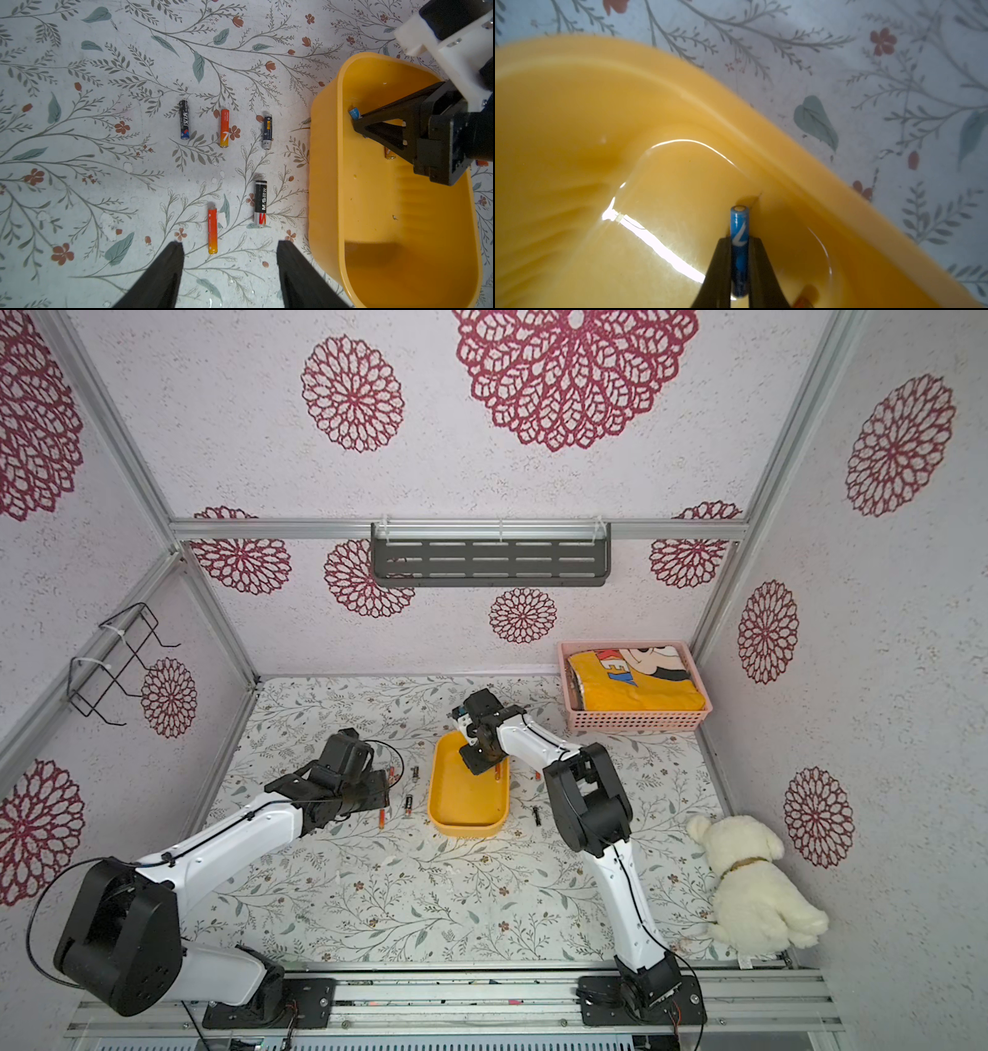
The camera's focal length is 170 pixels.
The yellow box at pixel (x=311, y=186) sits 150 mm from the gripper's fingertips.
